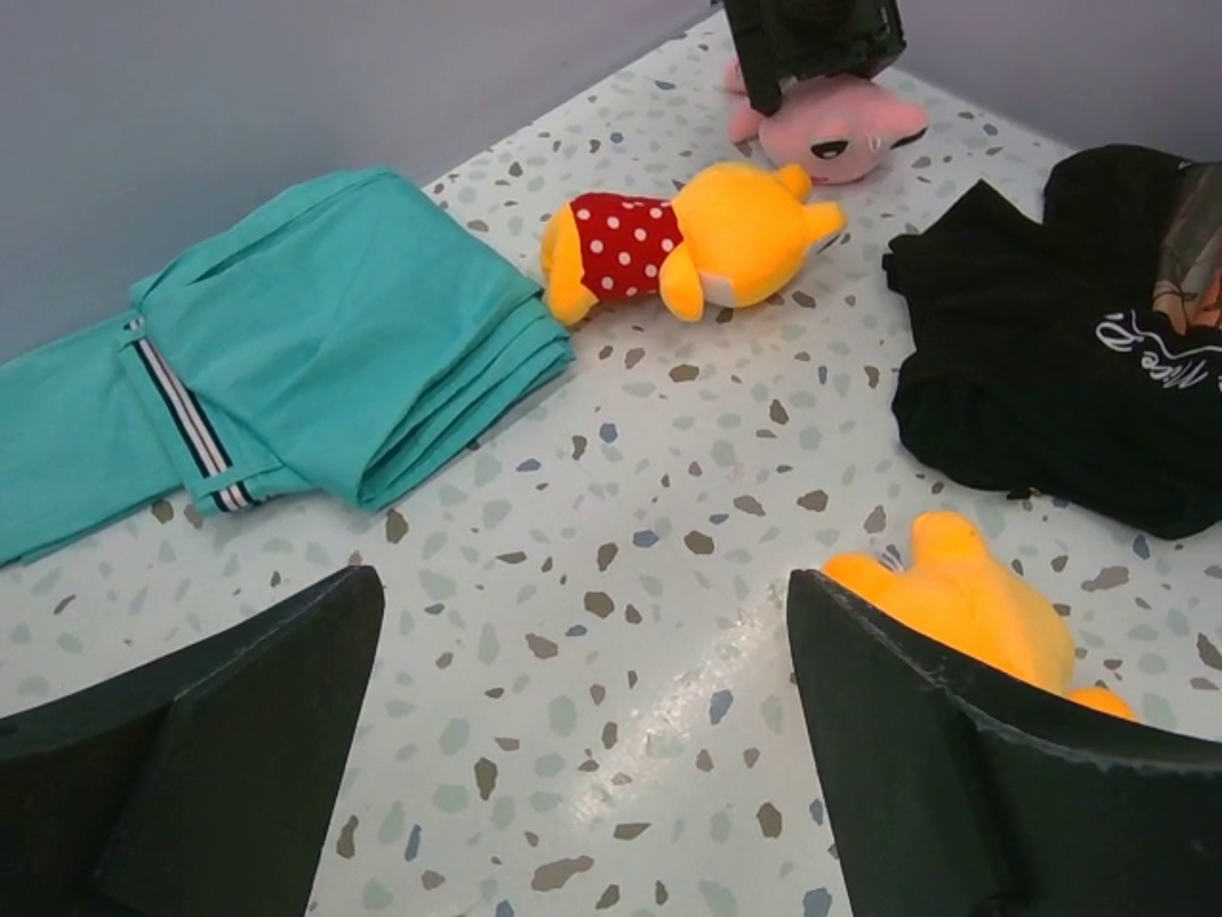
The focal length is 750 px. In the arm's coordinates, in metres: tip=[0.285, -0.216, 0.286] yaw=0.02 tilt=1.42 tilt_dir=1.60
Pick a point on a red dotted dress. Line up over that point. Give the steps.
Red dotted dress: pixel (631, 234)
Where the gripper would land: (635, 808)
Gap right in the picture ≈ 0.004 m
Gap up in the picture ≈ 0.338 m
Picture right, in the arm's axes = (cos(yaw), sin(yaw)) = (cos(0.02), sin(0.02)) = (1.000, 0.020)
Picture up, in the arm's axes = (-sin(yaw), cos(yaw)) = (-0.020, 1.000)
Move = gap right * picture right + gap up * picture up = 0.004 * (1.000, 0.020) + 0.338 * (-0.020, 1.000) = (-0.003, 0.338) m
Goal = tip + move = (0.285, -0.216) + (-0.003, 0.338) = (0.282, 0.122) m
Length of the move = sqrt((-0.003)^2 + 0.338^2) = 0.338 m
Lined up to begin with (within 0.02 m)? 0.338 >= 0.02, so no
